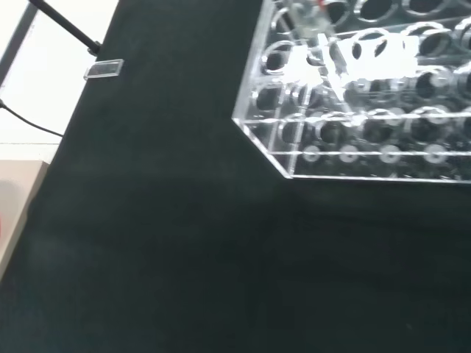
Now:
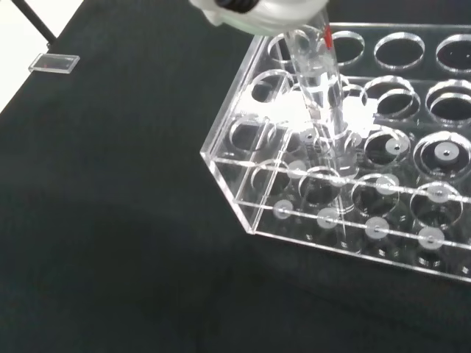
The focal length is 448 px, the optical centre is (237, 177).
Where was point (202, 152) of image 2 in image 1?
[234, 118]
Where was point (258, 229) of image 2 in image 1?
[295, 173]
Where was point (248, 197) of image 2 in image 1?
[279, 147]
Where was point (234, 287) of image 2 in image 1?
[281, 221]
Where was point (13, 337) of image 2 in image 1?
[121, 288]
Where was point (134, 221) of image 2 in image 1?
[194, 186]
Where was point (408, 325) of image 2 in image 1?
[424, 224]
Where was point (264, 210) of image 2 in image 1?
[296, 156]
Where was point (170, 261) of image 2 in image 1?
[228, 211]
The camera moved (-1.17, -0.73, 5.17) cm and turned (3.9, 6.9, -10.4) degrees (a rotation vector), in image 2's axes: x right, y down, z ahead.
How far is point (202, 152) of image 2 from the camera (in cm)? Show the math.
Match in image 1: (234, 118)
Lens distortion: small
Without the rotation = (234, 118) rotated by (-3.9, -6.9, 10.4) degrees = (188, 144)
Parallax in x = 188 - 202 = -14 px
Pixels from centre = 188 - 237 = -49 px
Depth = (focal length * move right - pixels from centre * move ahead) / parallax = (448 * (-1.17) - (-49) * 5.17) / (-14) = (-524.16 - (-253.33)) / (-14) = -270.83 / (-14) = 19.3 cm
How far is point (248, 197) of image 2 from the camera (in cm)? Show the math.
Match in image 1: (279, 147)
Lens distortion: small
Without the rotation = (279, 147) rotated by (-3.9, -6.9, 10.4) degrees = (227, 181)
Parallax in x = 227 - 248 = -21 px
Pixels from centre = 227 - 237 = -10 px
Depth = (focal length * move right - pixels from centre * move ahead) / parallax = (448 * (-1.17) - (-10) * 5.17) / (-21) = (-524.16 - (-51.7)) / (-21) = -472.46 / (-21) = 22.5 cm
